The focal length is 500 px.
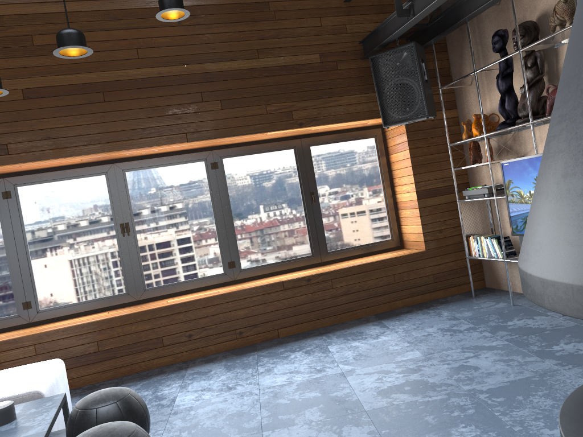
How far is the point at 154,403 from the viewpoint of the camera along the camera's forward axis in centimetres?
362

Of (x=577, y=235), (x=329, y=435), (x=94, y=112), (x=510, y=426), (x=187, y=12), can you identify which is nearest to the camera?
(x=577, y=235)

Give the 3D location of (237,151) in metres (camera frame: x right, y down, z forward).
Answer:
(-0.55, -0.68, 5.20)

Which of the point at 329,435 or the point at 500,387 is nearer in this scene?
the point at 329,435

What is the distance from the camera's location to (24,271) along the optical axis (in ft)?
15.2

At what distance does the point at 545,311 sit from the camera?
4.22m

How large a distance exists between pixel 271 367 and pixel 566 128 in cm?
313

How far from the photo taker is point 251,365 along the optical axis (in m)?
4.12

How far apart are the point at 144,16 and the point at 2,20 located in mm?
1154

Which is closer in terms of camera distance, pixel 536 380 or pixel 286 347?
pixel 536 380

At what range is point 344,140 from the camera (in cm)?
555

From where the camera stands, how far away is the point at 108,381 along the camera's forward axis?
4.35 m

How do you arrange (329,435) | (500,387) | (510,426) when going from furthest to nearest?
(500,387) → (329,435) → (510,426)

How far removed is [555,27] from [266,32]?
97.9 inches

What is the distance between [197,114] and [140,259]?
151 centimetres

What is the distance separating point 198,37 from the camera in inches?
184

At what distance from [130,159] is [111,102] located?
2.14 ft

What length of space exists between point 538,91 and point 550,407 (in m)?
2.61

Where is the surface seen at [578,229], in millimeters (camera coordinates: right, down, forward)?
(692, 28, 1216)

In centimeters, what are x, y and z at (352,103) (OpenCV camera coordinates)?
(61, -115, 508)

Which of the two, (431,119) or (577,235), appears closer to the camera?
(577,235)

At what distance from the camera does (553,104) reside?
383 cm

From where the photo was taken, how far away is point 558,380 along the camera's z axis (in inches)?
113
